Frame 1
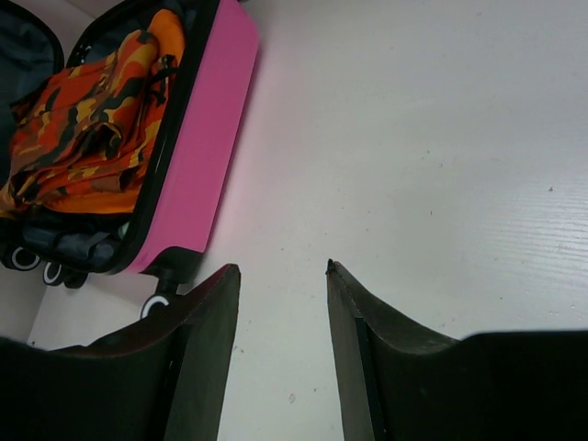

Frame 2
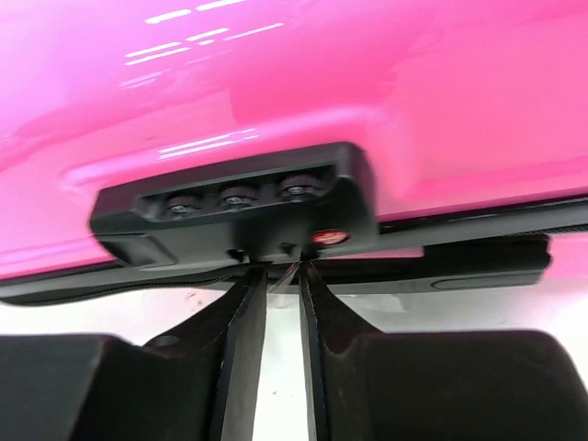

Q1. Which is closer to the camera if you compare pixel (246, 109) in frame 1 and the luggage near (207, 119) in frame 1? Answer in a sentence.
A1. Looking at pixel (246, 109) in frame 1 and the luggage near (207, 119) in frame 1, the camera sits closer to the luggage near (207, 119) in frame 1.

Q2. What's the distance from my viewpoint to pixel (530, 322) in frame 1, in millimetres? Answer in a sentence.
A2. The camera is separated from pixel (530, 322) in frame 1 by 248 mm.

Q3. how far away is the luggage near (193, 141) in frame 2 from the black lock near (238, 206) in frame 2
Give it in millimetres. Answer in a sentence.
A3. distance from the black lock near (238, 206) in frame 2 to the luggage near (193, 141) in frame 2 is roughly 21 mm

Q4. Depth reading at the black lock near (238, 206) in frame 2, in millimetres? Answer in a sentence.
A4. From the lens, the black lock near (238, 206) in frame 2 is about 98 mm away.

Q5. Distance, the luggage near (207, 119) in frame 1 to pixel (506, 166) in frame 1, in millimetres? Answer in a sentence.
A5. The estimated distance from pixel (506, 166) in frame 1 to the luggage near (207, 119) in frame 1 is 315 mm.

